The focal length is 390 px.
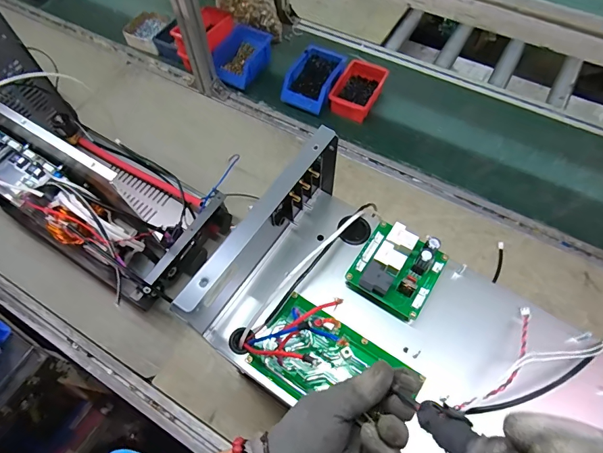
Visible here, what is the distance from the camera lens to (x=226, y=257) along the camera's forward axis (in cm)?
34.6

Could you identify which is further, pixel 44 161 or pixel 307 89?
pixel 307 89

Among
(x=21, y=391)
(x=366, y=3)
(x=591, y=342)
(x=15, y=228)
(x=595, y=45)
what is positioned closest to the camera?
(x=591, y=342)

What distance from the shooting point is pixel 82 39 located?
1077mm

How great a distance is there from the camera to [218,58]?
98.6 centimetres

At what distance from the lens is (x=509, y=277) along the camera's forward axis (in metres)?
0.736

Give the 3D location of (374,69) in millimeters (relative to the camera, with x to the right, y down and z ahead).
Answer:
(172, -372, 928)

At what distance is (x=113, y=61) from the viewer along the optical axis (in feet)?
3.394

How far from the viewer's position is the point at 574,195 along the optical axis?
0.805 metres

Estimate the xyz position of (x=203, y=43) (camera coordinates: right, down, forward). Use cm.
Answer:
(-22.2, -41.2, 87.0)

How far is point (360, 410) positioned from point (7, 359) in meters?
0.678

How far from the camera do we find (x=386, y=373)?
31.6cm

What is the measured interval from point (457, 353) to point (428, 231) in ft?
1.182

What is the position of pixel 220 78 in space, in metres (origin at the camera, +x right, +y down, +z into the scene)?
(-0.202, -0.367, 0.955)

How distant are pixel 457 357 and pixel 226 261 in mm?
299

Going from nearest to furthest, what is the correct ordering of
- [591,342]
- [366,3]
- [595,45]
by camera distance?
1. [591,342]
2. [595,45]
3. [366,3]

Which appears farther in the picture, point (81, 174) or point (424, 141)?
point (424, 141)

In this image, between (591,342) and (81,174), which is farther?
(81,174)

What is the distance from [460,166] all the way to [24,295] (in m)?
0.923

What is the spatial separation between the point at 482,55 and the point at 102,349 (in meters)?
1.997

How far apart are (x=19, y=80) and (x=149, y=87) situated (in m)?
0.327

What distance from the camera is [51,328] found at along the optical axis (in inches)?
28.12

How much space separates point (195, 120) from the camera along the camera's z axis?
0.916m
